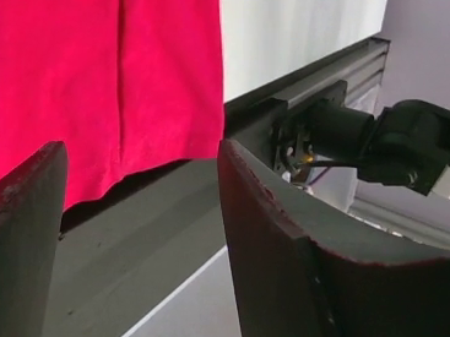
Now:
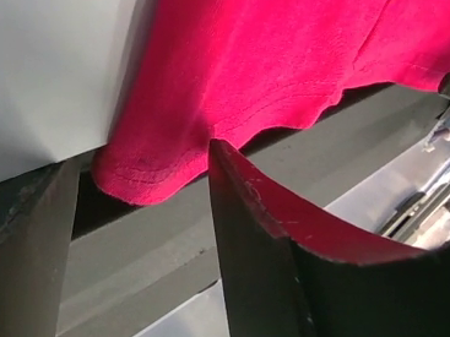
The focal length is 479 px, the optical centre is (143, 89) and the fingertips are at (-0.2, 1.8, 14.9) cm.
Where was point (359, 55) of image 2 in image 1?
[123, 146]
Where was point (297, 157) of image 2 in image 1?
[127, 226]
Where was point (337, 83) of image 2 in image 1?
[107, 166]
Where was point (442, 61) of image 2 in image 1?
[210, 137]
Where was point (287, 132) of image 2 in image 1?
[98, 207]
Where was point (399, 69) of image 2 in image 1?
[181, 148]
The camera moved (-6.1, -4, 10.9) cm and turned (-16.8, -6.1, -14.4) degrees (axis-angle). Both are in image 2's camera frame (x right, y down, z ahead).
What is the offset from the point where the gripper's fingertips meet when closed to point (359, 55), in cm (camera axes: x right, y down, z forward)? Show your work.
Match in image 1: (123, 146)
Lens distortion: small
Corrected for the turn = (123, 146) rotated by (16.8, 6.1, 14.4) degrees = (178, 5)
Shift in x = 178 - 359 = -181 px
Pixels from centre = 178 - 143 = 35 px
Depth = (focal length * move right - pixels from centre * move ahead) / shift = (479 * (-6.1) - 35 * 10.9) / (-181) = (-2921.9 - 381.5) / (-181) = -3303.4 / (-181) = 18.3 cm
Right of the camera = (x - centre x) * depth / focal length = (359 - 143) * 18.3 / 479 = 8.3 cm
Down from the camera = (y - centre y) * depth / focal length = (55 - 89) * 18.3 / 479 = -1.3 cm
Offset = (right, down, depth) - fingertips = (8.3, -1.3, 18.3) - (-0.2, 1.8, 14.9) = (8.5, -3.1, 3.4) cm
Between the fingers? no
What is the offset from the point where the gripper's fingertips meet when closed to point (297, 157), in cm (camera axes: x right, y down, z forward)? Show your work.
Match in image 1: (127, 226)
Lens distortion: small
Corrected for the turn = (127, 226) rotated by (16.8, 6.1, 14.4) degrees = (162, 82)
Shift in x = 162 - 297 = -135 px
Pixels from centre = 162 - 143 = 19 px
Depth = (focal length * move right - pixels from centre * move ahead) / shift = (479 * (-6.1) - 19 * 10.9) / (-135) = (-2921.9 - 207.1) / (-135) = -3129 / (-135) = 23.2 cm
Right of the camera = (x - centre x) * depth / focal length = (297 - 143) * 23.2 / 479 = 7.5 cm
Down from the camera = (y - centre y) * depth / focal length = (157 - 89) * 23.2 / 479 = 3.3 cm
Offset = (right, down, depth) - fingertips = (7.5, 3.3, 23.2) - (-0.2, 1.8, 14.9) = (7.7, 1.5, 8.3) cm
Between the fingers? no
